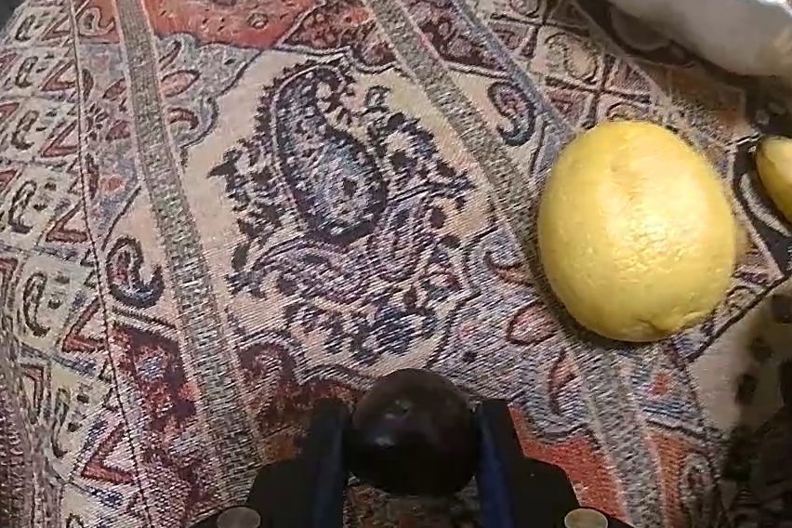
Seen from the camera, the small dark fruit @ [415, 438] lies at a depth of 0.11 metres.
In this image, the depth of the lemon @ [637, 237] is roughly 0.12 metres.
